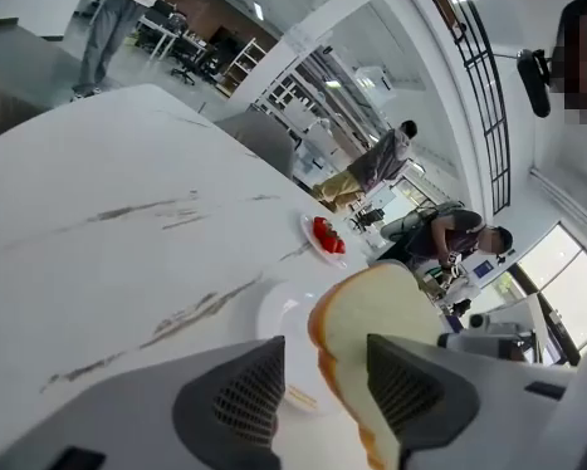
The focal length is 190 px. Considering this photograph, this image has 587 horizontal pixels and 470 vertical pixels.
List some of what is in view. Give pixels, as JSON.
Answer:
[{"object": "bread", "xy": [363, 334]}]

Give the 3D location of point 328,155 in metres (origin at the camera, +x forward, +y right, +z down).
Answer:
(2.218, 0.415, -0.999)

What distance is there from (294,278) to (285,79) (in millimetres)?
2229

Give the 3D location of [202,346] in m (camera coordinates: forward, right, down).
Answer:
(0.132, -0.073, 0.085)

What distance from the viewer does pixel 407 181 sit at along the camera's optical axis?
4.151 metres

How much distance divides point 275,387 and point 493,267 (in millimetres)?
4628

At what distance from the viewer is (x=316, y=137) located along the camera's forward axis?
2068 millimetres

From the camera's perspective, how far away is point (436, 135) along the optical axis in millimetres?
2312

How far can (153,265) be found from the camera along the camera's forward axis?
0.481ft

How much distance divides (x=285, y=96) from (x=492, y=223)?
4.618 m

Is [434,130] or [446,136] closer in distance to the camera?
[446,136]

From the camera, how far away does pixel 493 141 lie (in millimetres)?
1835

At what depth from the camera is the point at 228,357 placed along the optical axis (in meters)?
0.069

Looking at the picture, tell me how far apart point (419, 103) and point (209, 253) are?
3353 mm

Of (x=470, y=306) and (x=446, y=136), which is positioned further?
(x=470, y=306)

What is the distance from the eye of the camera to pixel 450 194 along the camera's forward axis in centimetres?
318.3

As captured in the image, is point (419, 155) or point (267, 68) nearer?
point (267, 68)

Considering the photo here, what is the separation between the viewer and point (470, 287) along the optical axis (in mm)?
2535
